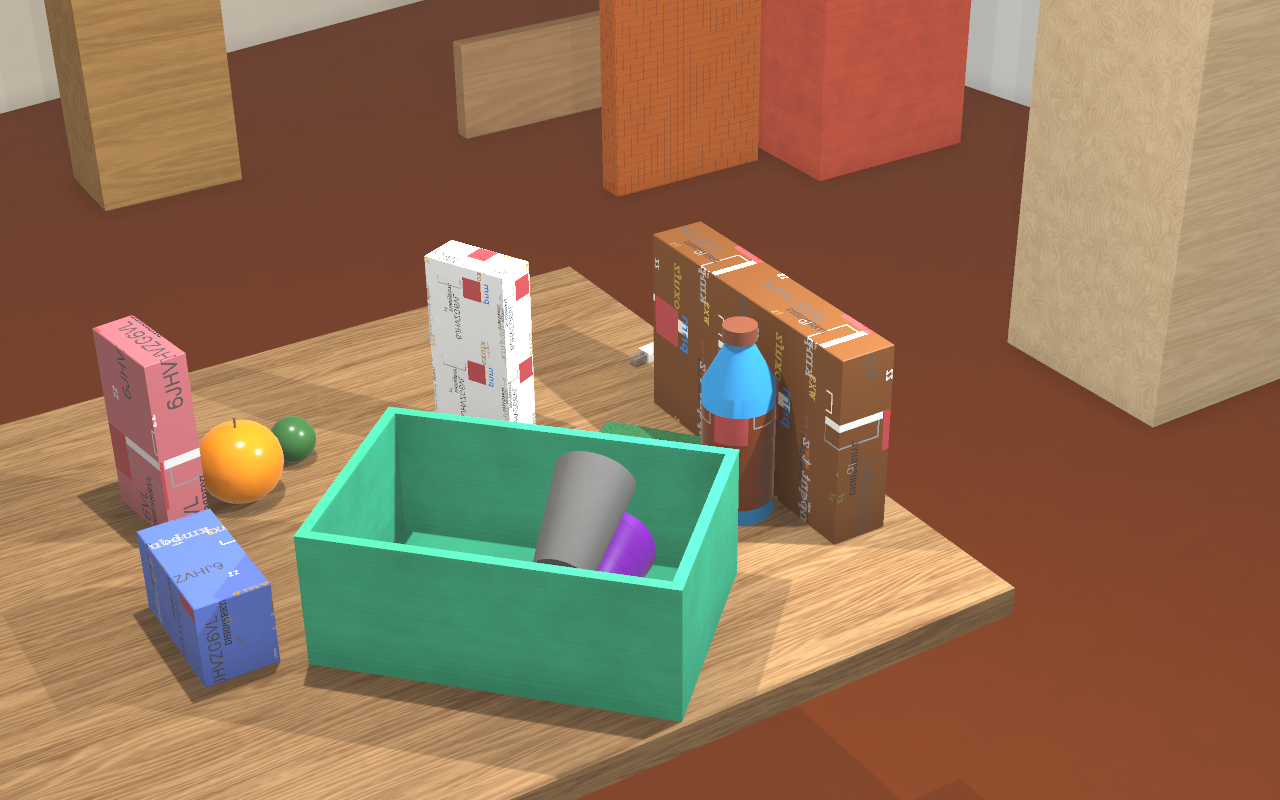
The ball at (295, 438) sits 5.7ft from the camera.
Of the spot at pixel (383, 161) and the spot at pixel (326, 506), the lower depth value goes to the spot at pixel (326, 506).
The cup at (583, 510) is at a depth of 4.8ft.
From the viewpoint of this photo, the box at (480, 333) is 5.6ft away.
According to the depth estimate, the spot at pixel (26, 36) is 14.6ft from the camera.
